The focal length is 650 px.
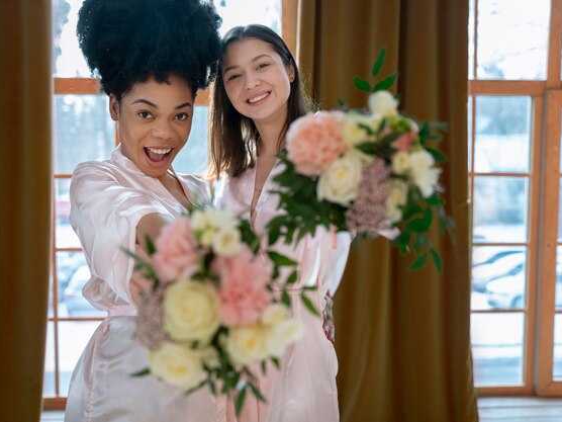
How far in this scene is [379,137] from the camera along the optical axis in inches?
40.2

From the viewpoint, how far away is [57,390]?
3594mm

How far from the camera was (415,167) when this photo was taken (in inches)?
38.3

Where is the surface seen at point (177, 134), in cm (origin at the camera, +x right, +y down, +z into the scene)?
(-28, -21, 174)

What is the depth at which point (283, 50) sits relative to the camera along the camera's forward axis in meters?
1.96

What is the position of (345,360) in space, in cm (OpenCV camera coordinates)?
(33, 78, 338)

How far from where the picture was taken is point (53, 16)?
3.37 meters

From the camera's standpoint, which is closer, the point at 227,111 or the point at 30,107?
the point at 227,111

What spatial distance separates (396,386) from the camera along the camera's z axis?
11.6 feet

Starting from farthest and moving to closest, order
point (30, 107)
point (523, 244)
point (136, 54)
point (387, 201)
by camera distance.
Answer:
1. point (523, 244)
2. point (30, 107)
3. point (136, 54)
4. point (387, 201)

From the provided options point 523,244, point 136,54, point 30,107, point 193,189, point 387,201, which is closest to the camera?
point 387,201

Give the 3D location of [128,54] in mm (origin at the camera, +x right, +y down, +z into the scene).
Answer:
(-385, -396, 1647)

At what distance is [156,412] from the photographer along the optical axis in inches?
61.9

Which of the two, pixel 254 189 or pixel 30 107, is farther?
pixel 30 107

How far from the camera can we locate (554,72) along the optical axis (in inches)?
145

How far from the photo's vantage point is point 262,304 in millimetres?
892

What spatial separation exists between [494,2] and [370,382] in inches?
86.9

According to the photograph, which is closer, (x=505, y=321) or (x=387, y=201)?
(x=387, y=201)

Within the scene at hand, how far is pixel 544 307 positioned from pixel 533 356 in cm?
32

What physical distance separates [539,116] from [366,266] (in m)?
1.38

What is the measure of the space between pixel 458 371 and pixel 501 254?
780 mm

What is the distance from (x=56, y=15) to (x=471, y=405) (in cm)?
300

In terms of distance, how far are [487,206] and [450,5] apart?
1.18 m
